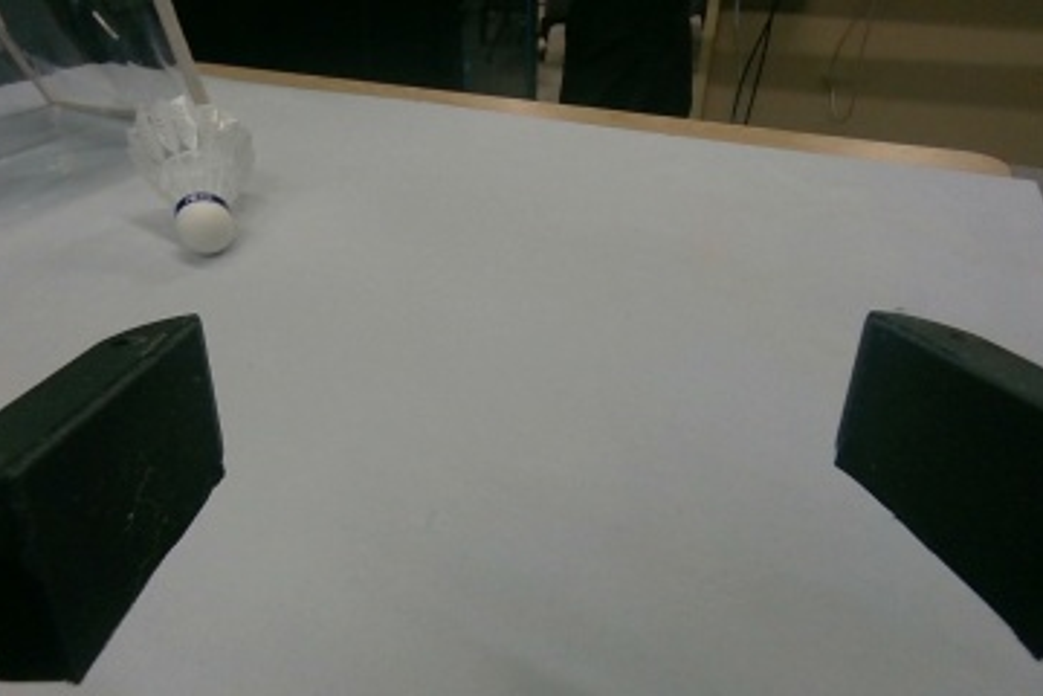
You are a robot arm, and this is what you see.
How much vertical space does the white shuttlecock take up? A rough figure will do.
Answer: Its top is 5 centimeters up.
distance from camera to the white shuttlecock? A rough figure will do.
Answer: The white shuttlecock sits about 32 centimeters away.
